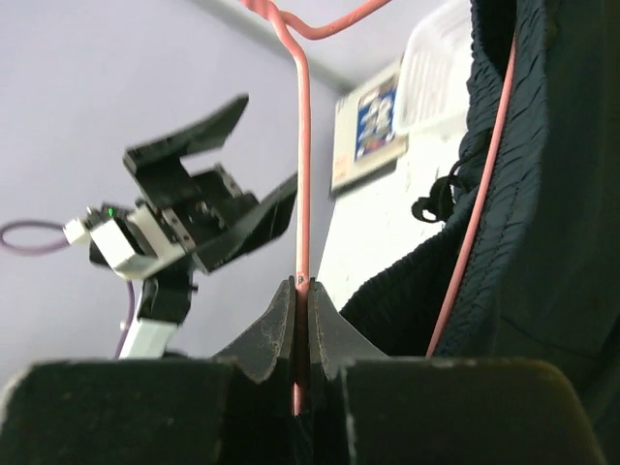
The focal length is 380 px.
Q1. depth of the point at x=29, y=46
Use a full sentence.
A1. The camera sees the point at x=29, y=46 at a depth of 29.4 inches.

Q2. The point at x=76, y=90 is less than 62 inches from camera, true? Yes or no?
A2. yes

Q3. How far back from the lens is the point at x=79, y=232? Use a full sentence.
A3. The depth of the point at x=79, y=232 is 12.2 inches.

